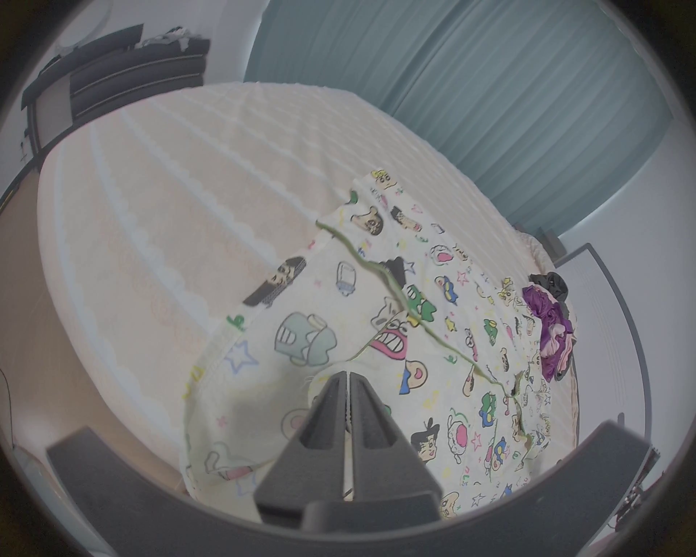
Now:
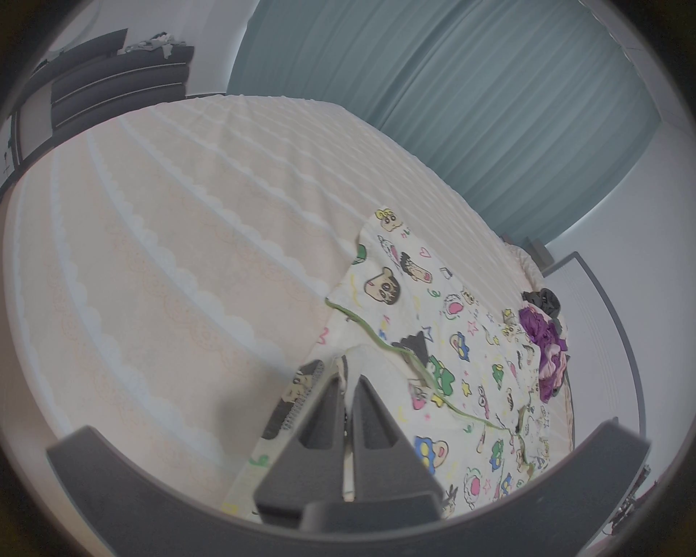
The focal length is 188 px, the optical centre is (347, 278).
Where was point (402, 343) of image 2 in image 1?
[380, 264]
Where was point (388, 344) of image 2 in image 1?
[367, 260]
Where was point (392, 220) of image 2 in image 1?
[386, 179]
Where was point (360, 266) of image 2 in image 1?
[350, 205]
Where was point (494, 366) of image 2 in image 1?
[486, 320]
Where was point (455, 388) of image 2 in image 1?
[437, 318]
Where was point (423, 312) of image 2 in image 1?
[408, 251]
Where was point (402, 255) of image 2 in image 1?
[394, 208]
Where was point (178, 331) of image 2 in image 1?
[198, 226]
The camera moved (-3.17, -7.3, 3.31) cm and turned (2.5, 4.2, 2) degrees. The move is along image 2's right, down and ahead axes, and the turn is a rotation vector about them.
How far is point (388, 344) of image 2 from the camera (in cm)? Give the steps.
Match in image 1: (367, 260)
Lens distortion: small
Without the rotation = (367, 260) rotated by (-2.5, -4.2, -2) degrees = (353, 268)
Parallax in y = 268 - 344 = -76 px
Pixels from centre = 268 - 278 = -10 px
Depth = (focal length * move down - pixels from centre * move ahead) / parallax = (188 * (-7.3) - (-10) * 3.31) / (-76) = (-1372.4 - (-33.1)) / (-76) = -1339.3 / (-76) = 17.6 cm
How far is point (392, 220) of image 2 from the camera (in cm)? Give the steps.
Match in image 1: (386, 179)
Lens distortion: too large to triangulate
Depth by eye ≈ 29.7 cm
